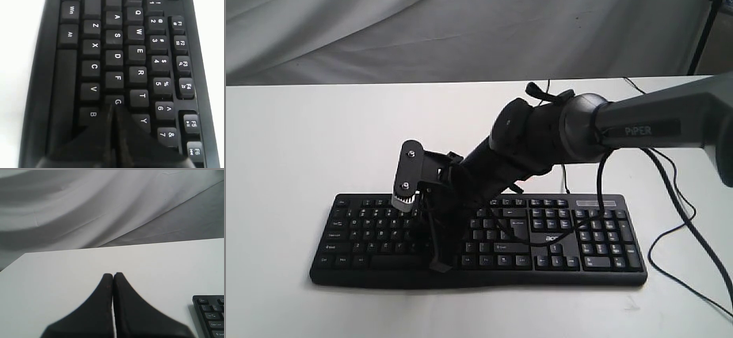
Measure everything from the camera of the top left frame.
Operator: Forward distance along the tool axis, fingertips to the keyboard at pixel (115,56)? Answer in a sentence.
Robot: In the gripper's forward direction, the gap from the tips to the keyboard at pixel (115,56) measures 3.8 cm.
